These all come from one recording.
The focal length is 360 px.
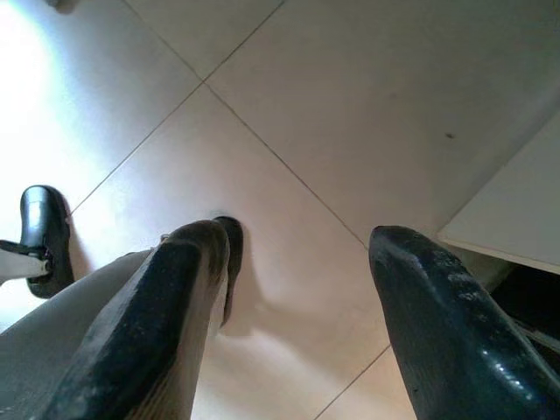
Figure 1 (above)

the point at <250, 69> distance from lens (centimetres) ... 60
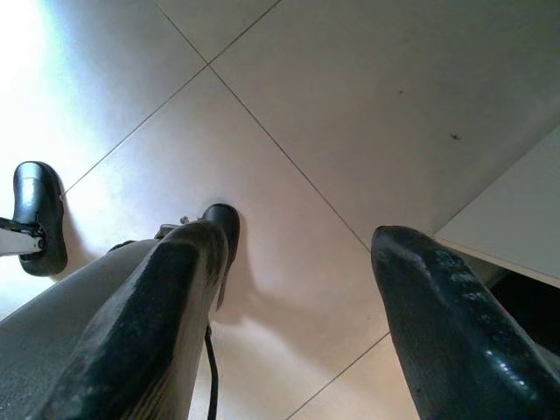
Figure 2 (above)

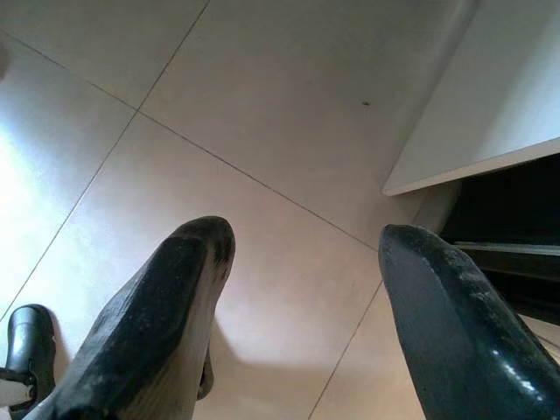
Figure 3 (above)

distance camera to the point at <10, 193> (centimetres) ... 63
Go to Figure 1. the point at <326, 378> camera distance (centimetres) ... 65
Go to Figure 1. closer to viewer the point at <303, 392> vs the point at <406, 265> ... point at <406, 265>
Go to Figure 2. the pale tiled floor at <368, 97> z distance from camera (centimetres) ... 60
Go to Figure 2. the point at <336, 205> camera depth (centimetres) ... 62
